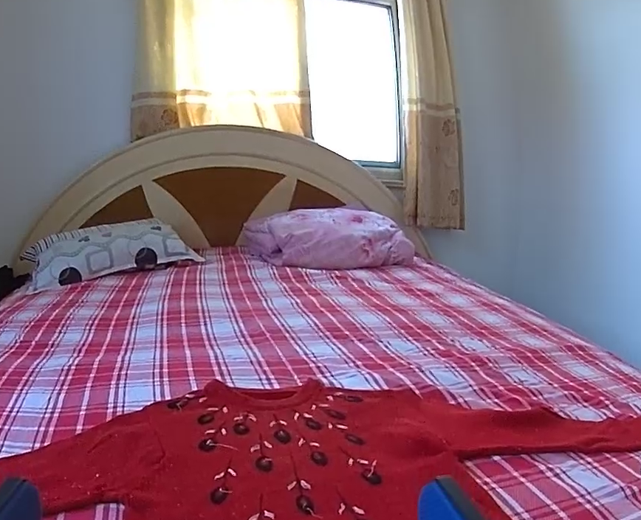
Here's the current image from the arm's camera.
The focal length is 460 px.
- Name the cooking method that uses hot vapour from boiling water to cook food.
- Steaming
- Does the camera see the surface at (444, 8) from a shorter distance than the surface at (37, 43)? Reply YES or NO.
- NO
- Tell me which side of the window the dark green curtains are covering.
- The curtains are not dark green but yellowish-beige, and they hang over the left part of the window and along its right edge.
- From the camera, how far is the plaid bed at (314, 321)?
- It's roughly 0.98 meters from the lens.
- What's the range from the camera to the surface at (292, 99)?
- The surface at (292, 99) sits about 1.99 meters away.
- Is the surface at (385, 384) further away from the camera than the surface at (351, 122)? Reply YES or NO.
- NO
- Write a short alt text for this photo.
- A long-sleeved sweater lies spread out on a checked bed beneath a sunlit window.
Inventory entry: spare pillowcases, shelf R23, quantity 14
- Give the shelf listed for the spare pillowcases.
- The spare pillowcases are listed on shelf R23.
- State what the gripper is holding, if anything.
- The gripper does not appear to be holding anything, though its tips are over or near the red sweater.
